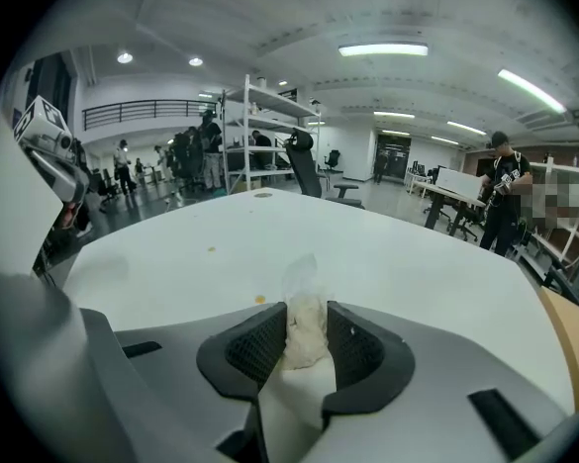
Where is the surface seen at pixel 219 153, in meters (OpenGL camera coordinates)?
(-1.281, 1.383, -2.423)

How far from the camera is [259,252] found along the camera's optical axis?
0.198 m

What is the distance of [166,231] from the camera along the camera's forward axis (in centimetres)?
25.6

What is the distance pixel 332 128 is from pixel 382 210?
4.716 meters

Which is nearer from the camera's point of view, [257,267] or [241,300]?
[241,300]

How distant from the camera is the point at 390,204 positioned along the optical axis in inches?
123.23

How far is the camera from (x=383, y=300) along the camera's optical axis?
0.121m

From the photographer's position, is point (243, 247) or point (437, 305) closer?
point (437, 305)

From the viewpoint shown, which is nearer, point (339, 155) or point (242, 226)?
point (242, 226)

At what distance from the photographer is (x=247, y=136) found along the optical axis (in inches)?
70.12

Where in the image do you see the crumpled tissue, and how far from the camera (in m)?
(304,330), 0.099 m

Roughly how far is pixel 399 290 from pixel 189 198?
3072mm

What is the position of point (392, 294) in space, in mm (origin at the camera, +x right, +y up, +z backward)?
(104, -65, -126)

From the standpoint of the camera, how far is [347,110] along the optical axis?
4245 mm

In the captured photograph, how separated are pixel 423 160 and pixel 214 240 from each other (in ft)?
24.048

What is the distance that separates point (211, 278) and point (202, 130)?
3.166 m

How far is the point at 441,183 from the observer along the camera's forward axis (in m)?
1.248

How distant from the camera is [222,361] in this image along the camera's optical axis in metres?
0.056
